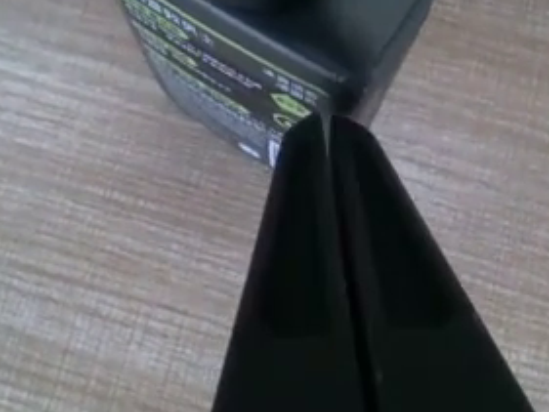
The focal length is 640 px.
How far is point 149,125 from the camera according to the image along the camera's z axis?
0.197 meters

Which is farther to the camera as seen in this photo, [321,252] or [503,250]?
[503,250]

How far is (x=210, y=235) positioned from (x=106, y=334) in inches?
1.66

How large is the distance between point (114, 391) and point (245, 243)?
0.058 meters

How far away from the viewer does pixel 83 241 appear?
7.59 inches

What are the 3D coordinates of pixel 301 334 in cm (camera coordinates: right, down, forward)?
(0.3, 1.5, 7.4)

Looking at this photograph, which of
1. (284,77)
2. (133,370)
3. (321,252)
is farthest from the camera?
(133,370)

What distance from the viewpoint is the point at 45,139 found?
0.644 ft

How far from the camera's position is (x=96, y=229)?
19.3 centimetres

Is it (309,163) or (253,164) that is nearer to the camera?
(309,163)

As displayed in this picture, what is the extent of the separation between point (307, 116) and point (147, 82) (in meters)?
0.093

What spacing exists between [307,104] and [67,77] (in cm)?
11.1

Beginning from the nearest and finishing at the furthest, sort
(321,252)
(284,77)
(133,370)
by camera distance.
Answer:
(321,252) < (284,77) < (133,370)

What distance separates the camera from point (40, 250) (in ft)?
0.631

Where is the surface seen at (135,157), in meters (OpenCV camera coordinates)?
(-0.043, -0.015, 0.196)

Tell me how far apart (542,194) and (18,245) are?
161 millimetres

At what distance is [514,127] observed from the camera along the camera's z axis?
0.654ft

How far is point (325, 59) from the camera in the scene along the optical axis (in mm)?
106

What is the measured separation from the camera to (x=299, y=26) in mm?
106

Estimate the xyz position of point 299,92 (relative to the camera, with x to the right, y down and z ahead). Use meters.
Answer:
(0.005, -0.021, 0.116)

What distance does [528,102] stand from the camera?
0.201 m

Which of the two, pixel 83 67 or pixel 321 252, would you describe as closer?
pixel 321 252
